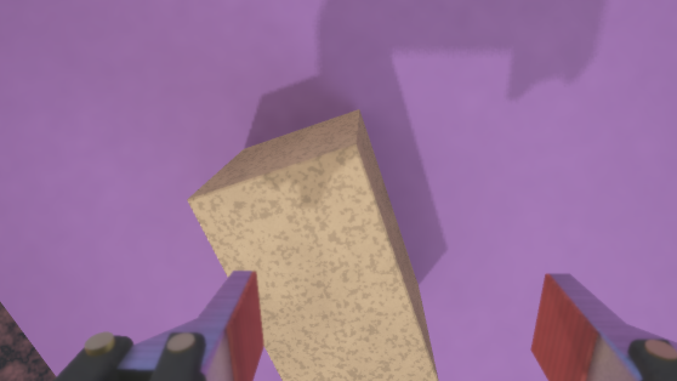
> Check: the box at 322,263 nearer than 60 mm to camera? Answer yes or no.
No.
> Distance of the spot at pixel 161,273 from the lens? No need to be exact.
About 251 mm.
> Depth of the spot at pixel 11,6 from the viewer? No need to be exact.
About 199 mm.
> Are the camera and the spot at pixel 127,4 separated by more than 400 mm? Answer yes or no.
No.
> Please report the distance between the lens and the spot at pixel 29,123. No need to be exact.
About 220 mm.
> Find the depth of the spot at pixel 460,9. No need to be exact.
About 185 mm.
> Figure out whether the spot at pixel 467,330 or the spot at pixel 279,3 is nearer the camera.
The spot at pixel 279,3.
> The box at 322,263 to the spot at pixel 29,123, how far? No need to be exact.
About 191 mm.
